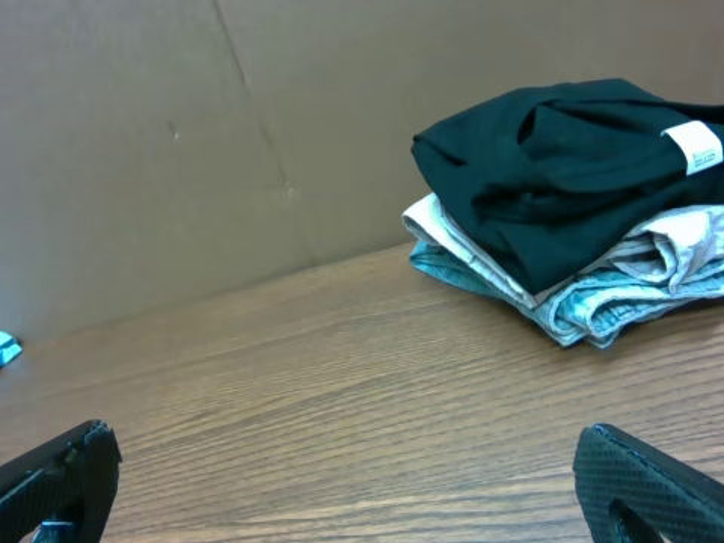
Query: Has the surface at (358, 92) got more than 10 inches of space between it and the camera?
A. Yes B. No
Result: A
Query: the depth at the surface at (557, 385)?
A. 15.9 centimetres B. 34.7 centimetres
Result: B
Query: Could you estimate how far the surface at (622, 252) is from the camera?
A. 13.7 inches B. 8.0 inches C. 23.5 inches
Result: A
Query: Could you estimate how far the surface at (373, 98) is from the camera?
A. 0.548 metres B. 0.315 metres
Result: A
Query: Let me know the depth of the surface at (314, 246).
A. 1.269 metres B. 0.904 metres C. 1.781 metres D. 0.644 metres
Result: D
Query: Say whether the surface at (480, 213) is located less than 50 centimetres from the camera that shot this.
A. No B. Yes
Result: B
